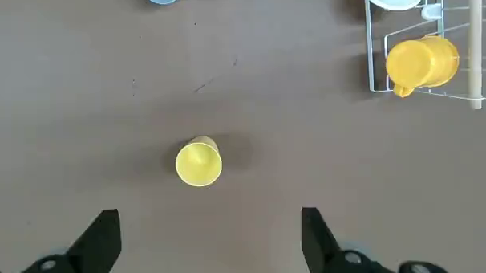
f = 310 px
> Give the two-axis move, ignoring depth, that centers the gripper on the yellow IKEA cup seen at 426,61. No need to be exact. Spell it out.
Right by two hundred sixty-seven millimetres / up by seventy-seven millimetres.
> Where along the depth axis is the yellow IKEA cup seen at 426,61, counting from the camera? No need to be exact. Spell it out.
Four hundred nine millimetres.
